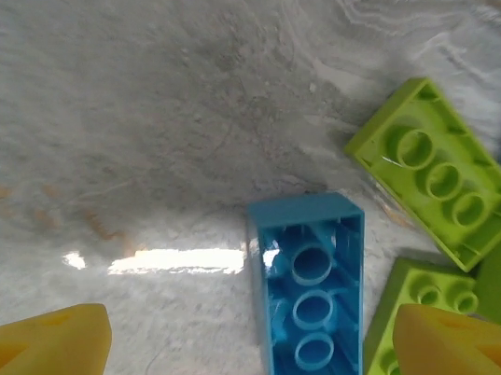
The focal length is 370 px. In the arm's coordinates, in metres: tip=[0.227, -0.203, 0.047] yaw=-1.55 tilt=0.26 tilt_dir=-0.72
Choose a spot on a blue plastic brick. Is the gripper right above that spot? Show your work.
Blue plastic brick: pixel (309, 295)
Spot straight below the gripper: (232, 261)
Gap right in the picture ≈ 0.021 m
Gap up in the picture ≈ -0.003 m
Picture right, in the arm's axes = (cos(yaw), sin(yaw)) = (cos(-1.55), sin(-1.55)) = (0.021, -1.000)
Picture up, in the arm's axes = (-sin(yaw), cos(yaw)) = (1.000, 0.021)
Move = gap right × picture right + gap up × picture up = 0.021 × (0.021, -1.000) + (-0.003) × (1.000, 0.021) = (-0.003, -0.021) m
Target = tip + move = (0.227, -0.203) + (-0.003, -0.021) = (0.224, -0.224) m
Distance to move = √((-0.003)² + (-0.021)²) = 0.021 m
Lined up (within 0.02 m)? 0.021 ≥ 0.02, so no
